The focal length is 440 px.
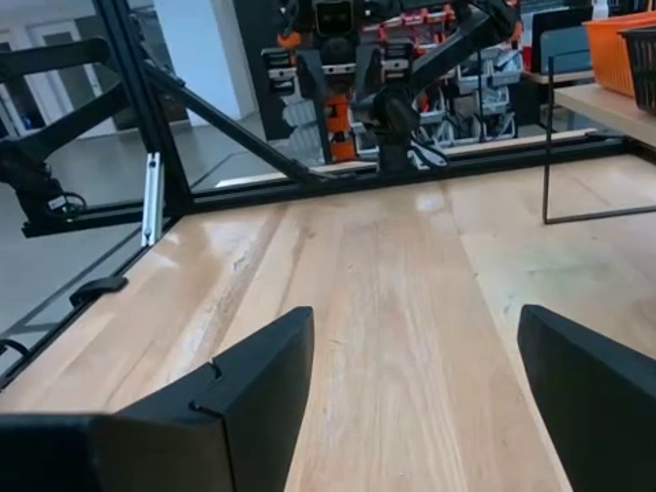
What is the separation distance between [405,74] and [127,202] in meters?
0.510

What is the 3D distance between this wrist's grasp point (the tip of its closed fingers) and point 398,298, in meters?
0.301

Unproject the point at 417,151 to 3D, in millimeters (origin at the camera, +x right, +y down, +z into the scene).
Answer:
(144, -152, 698)

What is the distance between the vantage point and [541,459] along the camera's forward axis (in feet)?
0.757

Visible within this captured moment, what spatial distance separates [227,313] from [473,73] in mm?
1992

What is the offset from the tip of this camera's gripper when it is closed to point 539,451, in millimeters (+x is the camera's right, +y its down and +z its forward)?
(97, 96, 129)

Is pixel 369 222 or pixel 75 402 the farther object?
pixel 369 222

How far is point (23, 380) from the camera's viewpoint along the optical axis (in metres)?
0.407

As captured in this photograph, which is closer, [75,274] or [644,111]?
[644,111]

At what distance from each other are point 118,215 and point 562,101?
26.38 inches

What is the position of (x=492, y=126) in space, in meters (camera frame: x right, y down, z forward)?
(0.821, -0.596, 2.139)

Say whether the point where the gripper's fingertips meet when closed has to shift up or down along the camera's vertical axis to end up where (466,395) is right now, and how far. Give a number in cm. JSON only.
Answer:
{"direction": "down", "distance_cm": 8.0}

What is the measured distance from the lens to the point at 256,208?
2.371 ft

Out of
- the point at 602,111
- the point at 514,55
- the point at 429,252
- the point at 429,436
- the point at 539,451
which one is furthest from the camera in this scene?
the point at 514,55

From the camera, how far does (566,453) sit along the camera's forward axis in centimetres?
8.1

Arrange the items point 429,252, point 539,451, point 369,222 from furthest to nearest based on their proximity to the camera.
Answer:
point 369,222 → point 429,252 → point 539,451

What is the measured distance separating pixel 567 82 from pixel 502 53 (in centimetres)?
32.8

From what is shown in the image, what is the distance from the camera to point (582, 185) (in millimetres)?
558

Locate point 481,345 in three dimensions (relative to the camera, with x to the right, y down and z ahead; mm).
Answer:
(116, 75, 325)

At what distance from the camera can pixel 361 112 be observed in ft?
2.188

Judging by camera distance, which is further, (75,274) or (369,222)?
(75,274)

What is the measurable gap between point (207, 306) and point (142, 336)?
2.50 inches

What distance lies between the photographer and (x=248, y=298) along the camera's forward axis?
1.507 ft

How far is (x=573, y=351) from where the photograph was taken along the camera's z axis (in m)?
0.077

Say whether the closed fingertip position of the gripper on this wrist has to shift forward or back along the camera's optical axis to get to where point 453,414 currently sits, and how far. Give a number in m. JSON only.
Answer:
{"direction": "forward", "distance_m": 0.165}

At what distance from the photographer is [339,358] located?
345 millimetres

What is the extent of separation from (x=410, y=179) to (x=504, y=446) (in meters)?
0.497
